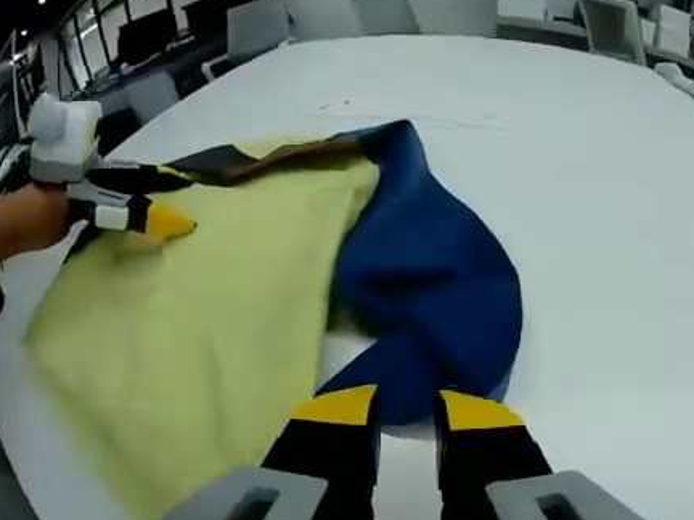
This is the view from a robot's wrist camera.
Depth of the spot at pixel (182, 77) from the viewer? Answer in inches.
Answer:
68.4 inches
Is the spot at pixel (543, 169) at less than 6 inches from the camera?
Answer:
no
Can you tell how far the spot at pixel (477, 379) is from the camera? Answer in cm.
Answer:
14.6 centimetres
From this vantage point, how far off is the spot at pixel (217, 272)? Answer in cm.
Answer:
25.4 centimetres
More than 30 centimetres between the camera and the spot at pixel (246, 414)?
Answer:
no
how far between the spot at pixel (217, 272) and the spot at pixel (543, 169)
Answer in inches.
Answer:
12.4 inches
